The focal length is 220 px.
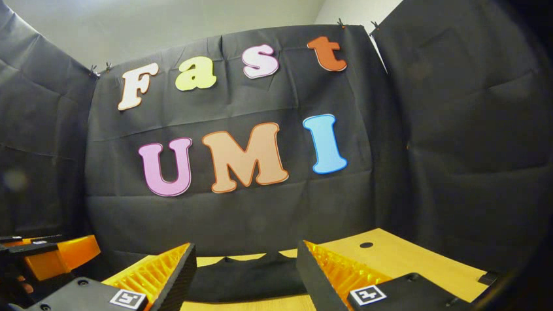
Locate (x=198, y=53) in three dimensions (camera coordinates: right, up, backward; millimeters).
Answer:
(-399, 646, -1012)

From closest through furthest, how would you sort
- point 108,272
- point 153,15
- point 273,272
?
1. point 273,272
2. point 108,272
3. point 153,15

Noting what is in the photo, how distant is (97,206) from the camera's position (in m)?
0.87

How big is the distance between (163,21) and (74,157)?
1161 mm

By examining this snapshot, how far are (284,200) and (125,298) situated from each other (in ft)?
2.89

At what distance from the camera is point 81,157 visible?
0.86 metres

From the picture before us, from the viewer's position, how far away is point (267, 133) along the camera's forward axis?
94.8cm

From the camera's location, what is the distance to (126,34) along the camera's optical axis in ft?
3.37

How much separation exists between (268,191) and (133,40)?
1463 mm

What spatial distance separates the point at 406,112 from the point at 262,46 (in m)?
0.83

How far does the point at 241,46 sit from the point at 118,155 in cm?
94.2

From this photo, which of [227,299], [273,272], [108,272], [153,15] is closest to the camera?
[227,299]

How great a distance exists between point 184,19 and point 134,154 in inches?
42.82

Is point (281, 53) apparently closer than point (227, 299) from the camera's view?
No

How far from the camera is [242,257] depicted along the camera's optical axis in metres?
0.84

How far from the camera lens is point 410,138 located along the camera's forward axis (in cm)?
95.1

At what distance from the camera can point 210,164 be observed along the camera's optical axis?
0.93m

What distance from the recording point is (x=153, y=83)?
991mm

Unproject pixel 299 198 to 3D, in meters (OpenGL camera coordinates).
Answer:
(0.102, -0.209, -0.914)

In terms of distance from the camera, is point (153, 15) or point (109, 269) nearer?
point (109, 269)

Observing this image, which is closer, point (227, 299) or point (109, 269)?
point (227, 299)

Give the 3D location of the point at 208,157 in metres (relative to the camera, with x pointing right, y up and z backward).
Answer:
(-0.303, -0.008, -0.932)

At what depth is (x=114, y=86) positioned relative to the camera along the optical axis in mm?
984
